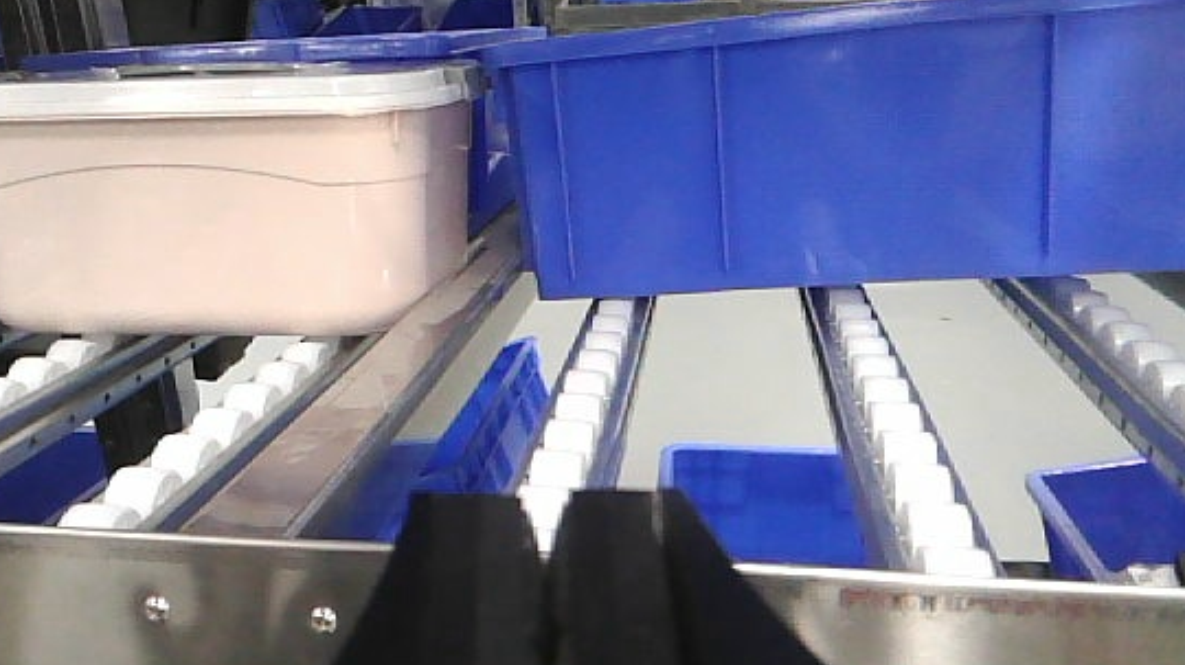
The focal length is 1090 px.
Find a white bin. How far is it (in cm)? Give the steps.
Location: (207, 198)
Edges: (190, 71), (190, 332)
Size in pixels = 332 - 71 = 261 px
True size ~ 15.5 cm
Distance from the camera = focal length * true size / size in pixels = 1090 * 15.5 / 261 = 64.7 cm
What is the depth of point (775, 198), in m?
0.664
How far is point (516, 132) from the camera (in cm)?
66.5
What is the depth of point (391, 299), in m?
0.622
